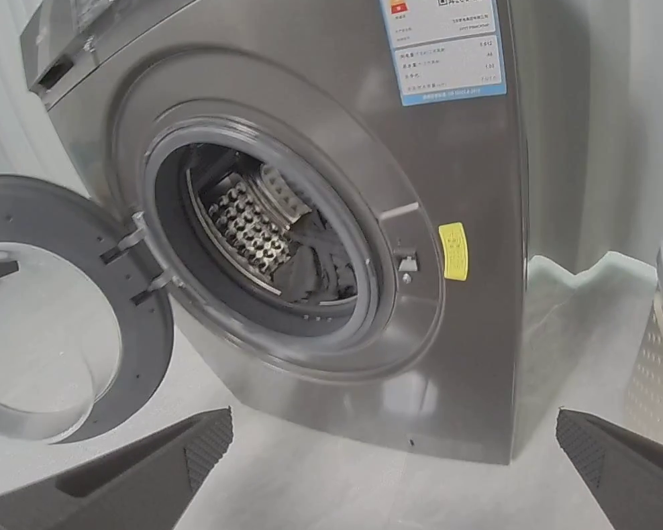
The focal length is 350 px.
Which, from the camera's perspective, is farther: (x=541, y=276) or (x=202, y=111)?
(x=541, y=276)

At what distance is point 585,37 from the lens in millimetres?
458

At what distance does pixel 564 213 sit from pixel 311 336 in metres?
0.65

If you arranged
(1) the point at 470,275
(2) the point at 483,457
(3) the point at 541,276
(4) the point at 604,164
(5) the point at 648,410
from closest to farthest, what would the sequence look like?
(1) the point at 470,275 → (5) the point at 648,410 → (2) the point at 483,457 → (4) the point at 604,164 → (3) the point at 541,276

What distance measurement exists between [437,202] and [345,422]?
0.49m

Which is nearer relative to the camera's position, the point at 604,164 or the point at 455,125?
the point at 455,125

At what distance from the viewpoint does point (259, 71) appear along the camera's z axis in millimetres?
244

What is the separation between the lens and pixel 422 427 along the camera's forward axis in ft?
1.64

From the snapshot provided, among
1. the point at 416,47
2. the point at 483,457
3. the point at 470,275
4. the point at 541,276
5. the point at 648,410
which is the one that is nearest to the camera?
the point at 416,47

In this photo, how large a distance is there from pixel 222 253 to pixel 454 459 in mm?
523

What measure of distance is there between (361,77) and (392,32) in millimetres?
37

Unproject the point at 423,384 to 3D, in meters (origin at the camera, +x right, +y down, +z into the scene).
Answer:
(0.112, 0.151, 0.417)

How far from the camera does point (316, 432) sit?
0.71 meters

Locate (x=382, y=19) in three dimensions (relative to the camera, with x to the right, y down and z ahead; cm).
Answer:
(2.7, -14.9, 18.0)

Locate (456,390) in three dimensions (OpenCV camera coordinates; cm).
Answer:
(14.8, 15.5, 39.8)

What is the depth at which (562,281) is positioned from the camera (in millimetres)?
781

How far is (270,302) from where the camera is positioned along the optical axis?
550 millimetres

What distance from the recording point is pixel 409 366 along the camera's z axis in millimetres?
404

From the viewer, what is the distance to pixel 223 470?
0.70m

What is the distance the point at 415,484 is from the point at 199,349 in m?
0.47

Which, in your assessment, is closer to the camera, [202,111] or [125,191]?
[202,111]

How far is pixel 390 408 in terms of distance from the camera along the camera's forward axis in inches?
19.46

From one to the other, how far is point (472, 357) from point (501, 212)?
0.18 meters
